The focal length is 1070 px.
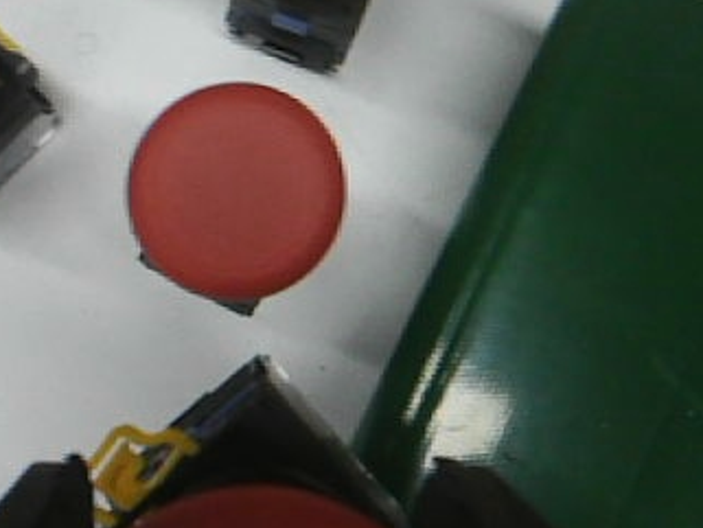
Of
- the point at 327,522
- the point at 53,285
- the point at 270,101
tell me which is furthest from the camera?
the point at 53,285

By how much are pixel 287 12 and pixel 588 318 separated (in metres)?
0.089

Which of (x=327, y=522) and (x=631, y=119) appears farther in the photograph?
(x=631, y=119)

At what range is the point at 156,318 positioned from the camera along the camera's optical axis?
0.256 meters

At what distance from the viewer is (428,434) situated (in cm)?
19.3

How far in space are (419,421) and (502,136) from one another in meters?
0.055

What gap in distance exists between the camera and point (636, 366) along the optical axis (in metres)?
0.197

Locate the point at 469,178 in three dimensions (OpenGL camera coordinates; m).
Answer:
(0.029, 0.021, -0.265)

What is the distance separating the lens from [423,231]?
26.4 centimetres

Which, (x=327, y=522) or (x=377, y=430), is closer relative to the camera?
(x=327, y=522)

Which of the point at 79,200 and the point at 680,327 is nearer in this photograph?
the point at 680,327

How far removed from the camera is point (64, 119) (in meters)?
0.255

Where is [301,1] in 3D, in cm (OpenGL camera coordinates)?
(-1.1, 5.4, -22.4)

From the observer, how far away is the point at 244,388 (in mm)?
140

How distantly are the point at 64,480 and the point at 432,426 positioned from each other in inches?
3.49

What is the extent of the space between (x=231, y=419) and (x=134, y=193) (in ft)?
0.198

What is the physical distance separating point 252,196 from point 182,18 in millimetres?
92

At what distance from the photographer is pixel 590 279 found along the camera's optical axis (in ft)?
0.646

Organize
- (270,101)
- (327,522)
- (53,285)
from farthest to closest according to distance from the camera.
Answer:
(53,285)
(270,101)
(327,522)

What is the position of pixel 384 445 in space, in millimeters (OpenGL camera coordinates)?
(6, -33, -193)

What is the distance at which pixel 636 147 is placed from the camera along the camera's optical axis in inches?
7.83

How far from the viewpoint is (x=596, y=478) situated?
0.195 meters

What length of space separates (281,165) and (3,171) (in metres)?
0.090
